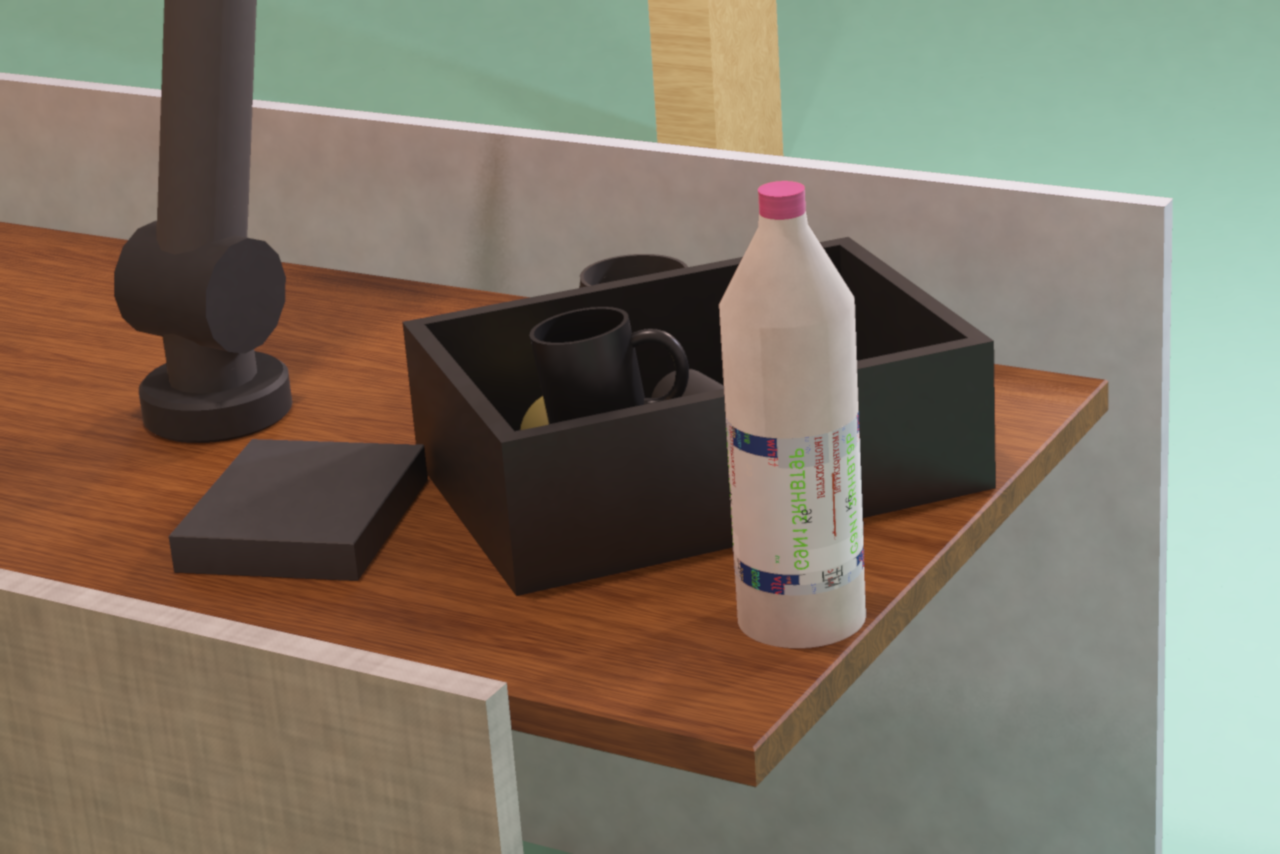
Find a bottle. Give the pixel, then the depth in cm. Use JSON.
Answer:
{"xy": [793, 433], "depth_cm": 171.3}

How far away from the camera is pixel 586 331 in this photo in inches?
76.58

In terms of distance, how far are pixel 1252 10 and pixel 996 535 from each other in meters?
3.554

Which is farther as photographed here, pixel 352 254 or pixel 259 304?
pixel 352 254

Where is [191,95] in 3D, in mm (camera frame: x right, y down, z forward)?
(-357, -264, 2100)

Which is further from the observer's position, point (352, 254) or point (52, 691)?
point (352, 254)

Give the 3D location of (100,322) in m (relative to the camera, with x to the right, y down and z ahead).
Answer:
(-0.499, -0.097, 2.435)

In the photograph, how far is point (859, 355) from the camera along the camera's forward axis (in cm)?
215.2

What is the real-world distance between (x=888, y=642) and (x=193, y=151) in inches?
27.74

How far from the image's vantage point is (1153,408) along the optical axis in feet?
7.440

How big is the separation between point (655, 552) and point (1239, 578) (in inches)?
62.03

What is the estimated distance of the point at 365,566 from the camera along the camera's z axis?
1.926 meters

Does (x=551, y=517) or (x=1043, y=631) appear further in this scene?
(x=1043, y=631)

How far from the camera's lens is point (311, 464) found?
203.2 centimetres

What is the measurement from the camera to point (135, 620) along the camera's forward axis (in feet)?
4.760

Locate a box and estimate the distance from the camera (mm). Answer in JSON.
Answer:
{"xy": [300, 510], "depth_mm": 1956}

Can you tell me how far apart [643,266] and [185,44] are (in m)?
0.423

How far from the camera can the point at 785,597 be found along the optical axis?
1762mm

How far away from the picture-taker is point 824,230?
236.3 cm
